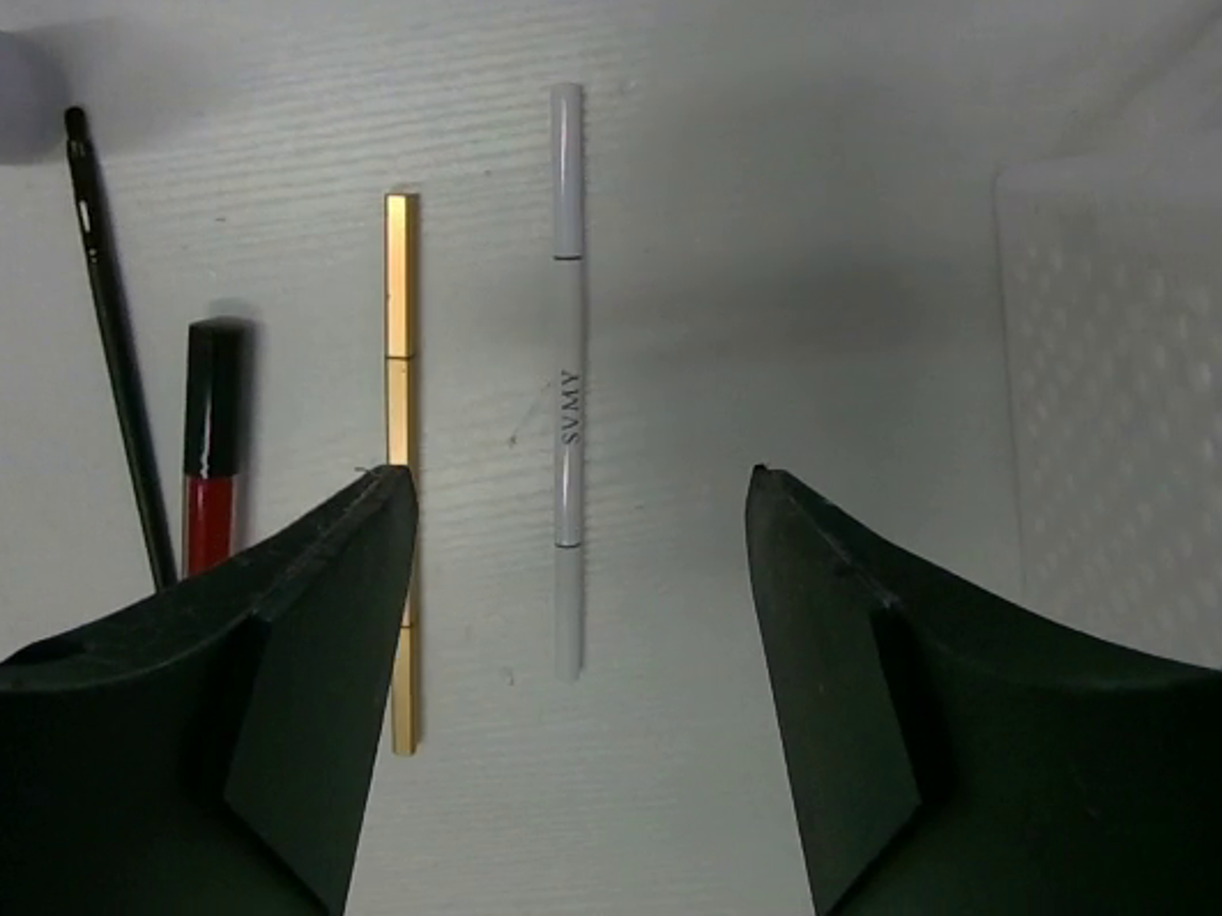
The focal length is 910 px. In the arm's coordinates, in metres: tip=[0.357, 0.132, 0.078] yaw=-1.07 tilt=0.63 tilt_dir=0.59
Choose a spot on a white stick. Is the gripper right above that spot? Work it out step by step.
White stick: pixel (569, 387)
Spot straight below the gripper: (601, 373)
Offset right in the picture ≈ -0.008 m
Offset up in the picture ≈ -0.004 m
Picture right, in the arm's axes = (cos(yaw), sin(yaw)) = (cos(-1.07), sin(-1.07)) = (0.480, -0.877)
Picture up, in the arm's axes = (-sin(yaw), cos(yaw)) = (0.877, 0.480)
Move = offset right · picture right + offset up · picture up = -0.008 · (0.480, -0.877) + (-0.004) · (0.877, 0.480) = (-0.007, 0.005) m
New position = tip + move = (0.357, 0.132) + (-0.007, 0.005) = (0.350, 0.137) m
Distance to move = √((-0.007)² + 0.005²) = 0.009 m
Lined up (within 0.02 m)? 0.009 < 0.02, so yes
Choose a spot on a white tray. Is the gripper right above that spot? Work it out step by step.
White tray: pixel (1161, 387)
Spot straight below the gripper: (601, 373)
Offset right in the picture ≈ 0.096 m
Offset up in the picture ≈ 0.015 m
Picture right, in the arm's axes = (cos(yaw), sin(yaw)) = (cos(-1.07), sin(-1.07)) = (0.480, -0.877)
Picture up, in the arm's axes = (-sin(yaw), cos(yaw)) = (0.877, 0.480)
Move = offset right · picture right + offset up · picture up = 0.096 · (0.480, -0.877) + 0.015 · (0.877, 0.480) = (0.059, -0.077) m
New position = tip + move = (0.357, 0.132) + (0.059, -0.077) = (0.416, 0.055) m
Distance to move = √(0.059² + (-0.077)²) = 0.097 m
Lined up (within 0.02 m)? 0.097 ≥ 0.02, so no
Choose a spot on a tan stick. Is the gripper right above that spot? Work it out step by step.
Tan stick: pixel (401, 410)
Spot straight below the gripper: (601, 373)
Offset right in the picture ≈ -0.050 m
Offset up in the picture ≈ -0.009 m
Picture right, in the arm's axes = (cos(yaw), sin(yaw)) = (cos(-1.07), sin(-1.07)) = (0.480, -0.877)
Picture up, in the arm's axes = (-sin(yaw), cos(yaw)) = (0.877, 0.480)
Move = offset right · picture right + offset up · picture up = -0.050 · (0.480, -0.877) + (-0.009) · (0.877, 0.480) = (-0.032, 0.040) m
New position = tip + move = (0.357, 0.132) + (-0.032, 0.040) = (0.325, 0.172) m
Distance to move = √((-0.032)² + 0.040²) = 0.051 m
Lined up (within 0.02 m)? 0.051 ≥ 0.02, so no
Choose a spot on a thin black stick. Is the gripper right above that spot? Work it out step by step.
Thin black stick: pixel (113, 330)
Spot straight below the gripper: (601, 373)
Offset right in the picture ≈ -0.123 m
Offset up in the picture ≈ 0.011 m
Picture right, in the arm's axes = (cos(yaw), sin(yaw)) = (cos(-1.07), sin(-1.07)) = (0.480, -0.877)
Picture up, in the arm's axes = (-sin(yaw), cos(yaw)) = (0.877, 0.480)
Move = offset right · picture right + offset up · picture up = -0.123 · (0.480, -0.877) + 0.011 · (0.877, 0.480) = (-0.049, 0.113) m
New position = tip + move = (0.357, 0.132) + (-0.049, 0.113) = (0.308, 0.245) m
Distance to move = √((-0.049)² + 0.113²) = 0.123 m
Lined up (within 0.02 m)? 0.123 ≥ 0.02, so no
